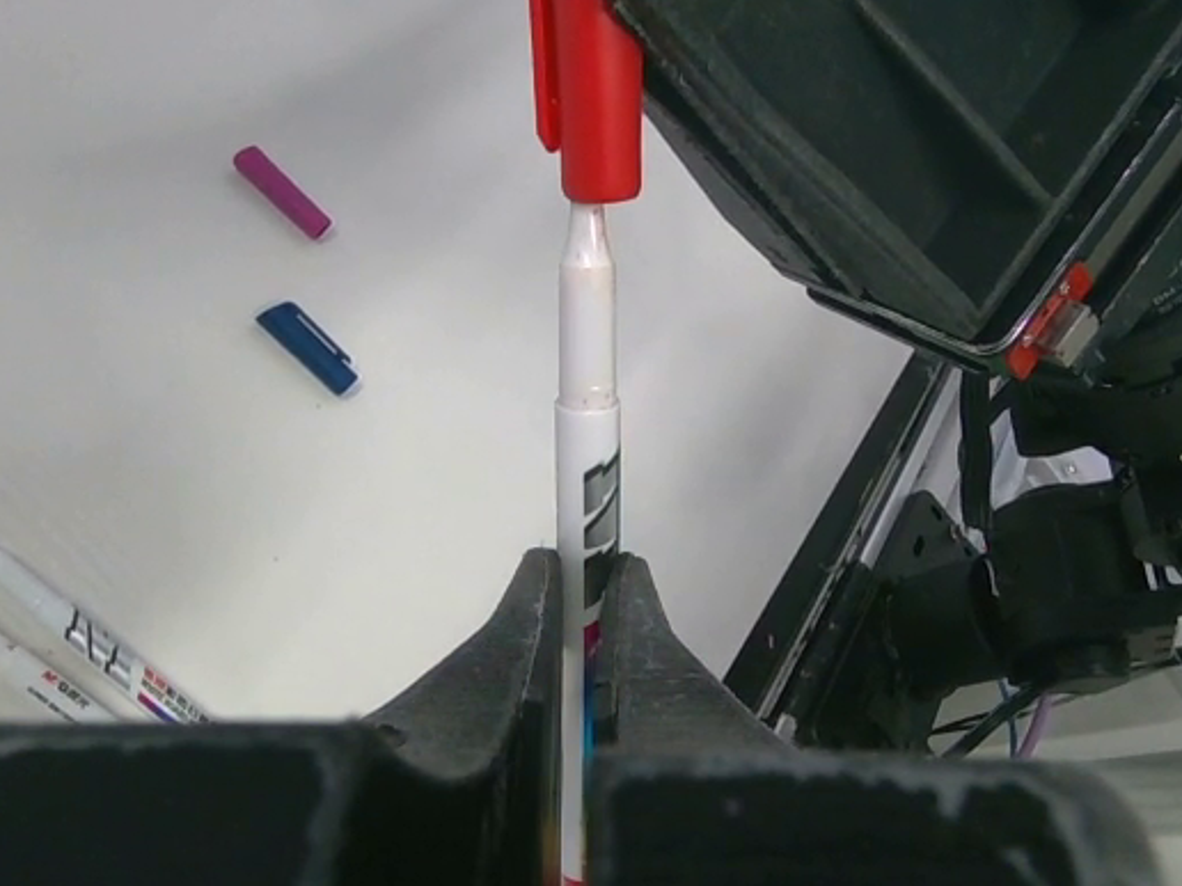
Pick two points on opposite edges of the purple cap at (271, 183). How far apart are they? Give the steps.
Physical size: about 4.4 cm
Opposite edges: (240, 152), (324, 236)
Apparent size = sqrt((324 - 240)^2 + (236 - 152)^2) = 119 px
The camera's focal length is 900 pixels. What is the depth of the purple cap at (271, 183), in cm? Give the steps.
Depth = focal length * physical size / apparent size = 900 * 4.4 / 119 = 33.3 cm
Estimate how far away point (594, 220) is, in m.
0.125
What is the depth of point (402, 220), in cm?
39.6
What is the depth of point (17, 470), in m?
0.272
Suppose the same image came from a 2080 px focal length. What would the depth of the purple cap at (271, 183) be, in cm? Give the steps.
Depth = focal length * physical size / apparent size = 2080 * 4.4 / 119 = 76.9 cm
